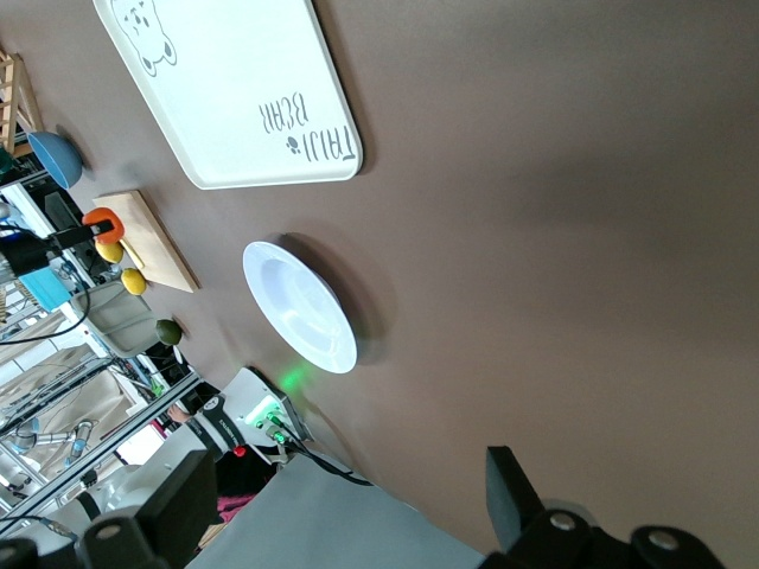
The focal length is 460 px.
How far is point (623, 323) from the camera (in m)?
0.337
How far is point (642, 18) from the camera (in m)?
0.228
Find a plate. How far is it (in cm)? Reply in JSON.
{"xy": [301, 307], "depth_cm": 68.0}
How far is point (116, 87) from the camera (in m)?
0.689
